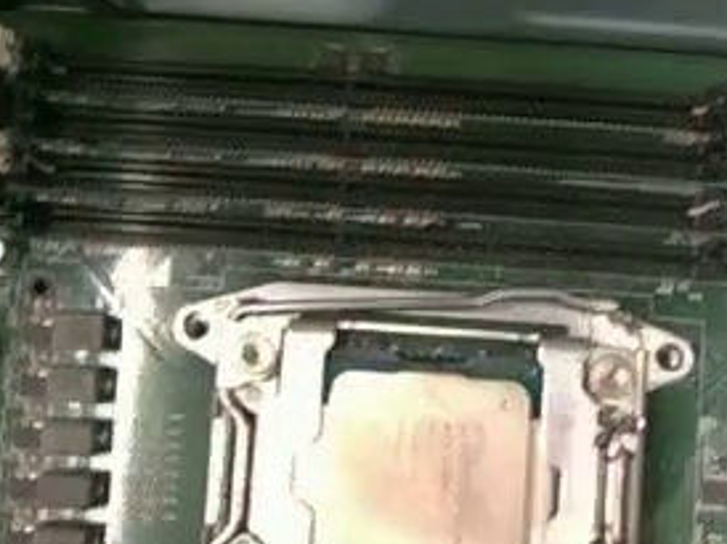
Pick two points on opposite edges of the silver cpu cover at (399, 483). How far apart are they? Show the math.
Real size ≈ 8.3 cm
Edges: (209, 474), (641, 495)
Size in pixels = √((641 - 209)² + (495 - 474)²) = 433 px
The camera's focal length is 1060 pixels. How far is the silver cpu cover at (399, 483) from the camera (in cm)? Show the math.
Depth = focal length · real size / size in pixels = 1060 · 8.3 / 433 = 20.3 cm
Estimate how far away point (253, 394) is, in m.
0.205
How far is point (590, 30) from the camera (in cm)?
21.1
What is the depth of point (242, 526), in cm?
20.2
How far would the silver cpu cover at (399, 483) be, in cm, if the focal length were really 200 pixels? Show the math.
Depth = focal length · real size / size in pixels = 200 · 8.3 / 433 = 3.8 cm
